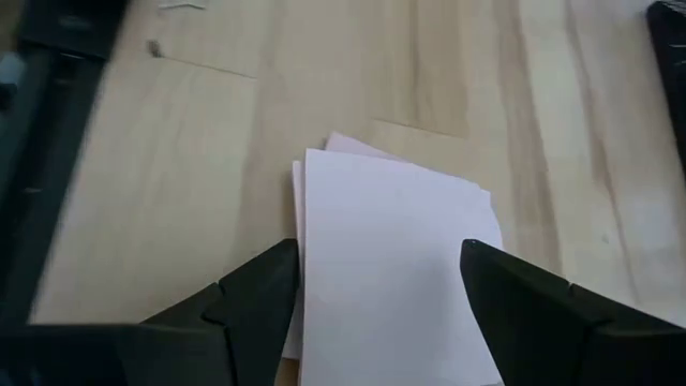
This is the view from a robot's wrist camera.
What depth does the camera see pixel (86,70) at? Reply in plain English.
Roughly 8.7 cm.
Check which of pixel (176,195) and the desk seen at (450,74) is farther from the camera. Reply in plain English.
The desk seen at (450,74) is the farther one.
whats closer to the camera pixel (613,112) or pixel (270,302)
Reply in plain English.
Pixel (270,302) is closest.
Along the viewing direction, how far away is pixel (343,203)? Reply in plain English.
Roughly 11.0 cm from the viewpoint.
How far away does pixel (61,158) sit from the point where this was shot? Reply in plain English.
I'd say 8.1 cm.
